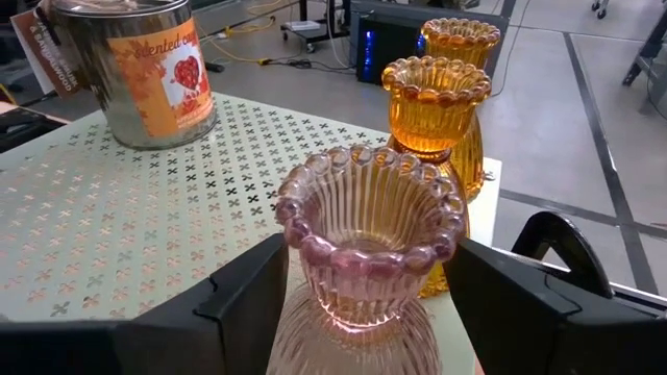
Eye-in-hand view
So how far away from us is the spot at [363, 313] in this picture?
4 in from the camera.
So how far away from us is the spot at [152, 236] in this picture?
7 in from the camera.
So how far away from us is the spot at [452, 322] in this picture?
6 in from the camera.
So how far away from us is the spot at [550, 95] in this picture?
105 in from the camera.
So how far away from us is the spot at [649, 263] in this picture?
56 in from the camera.
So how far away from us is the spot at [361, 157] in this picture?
4 in from the camera.
